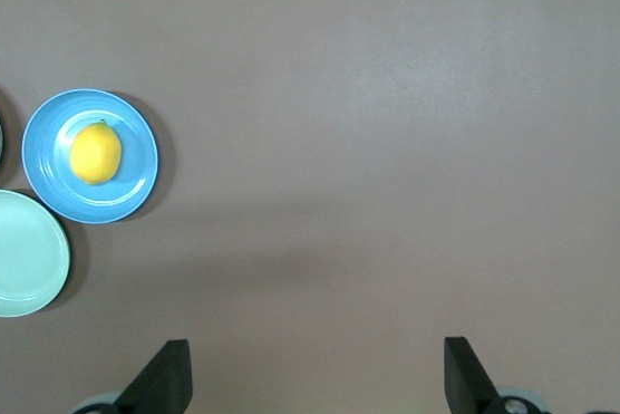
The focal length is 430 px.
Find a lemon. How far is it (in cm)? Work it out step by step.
Position in the image: (95, 154)
Endpoints: (75, 175), (115, 135)
Size in the image = √((115 − 75)² + (175 − 135)²) = 57 px
Actual size ≈ 7.5 cm
Distance from the camera = focal length × actual size / size in the image = 430 × 7.5 / 57 = 56.6 cm
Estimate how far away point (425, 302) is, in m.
0.683
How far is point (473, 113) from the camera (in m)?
0.643
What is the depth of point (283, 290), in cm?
68.0
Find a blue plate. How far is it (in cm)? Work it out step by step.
Position in the image: (68, 112)
Endpoints: (22, 155), (157, 155)
Size in the image = 157 − 22 = 135 px
Actual size ≈ 19.5 cm
Distance from the camera = focal length × actual size / size in the image = 430 × 19.5 / 135 = 62.1 cm
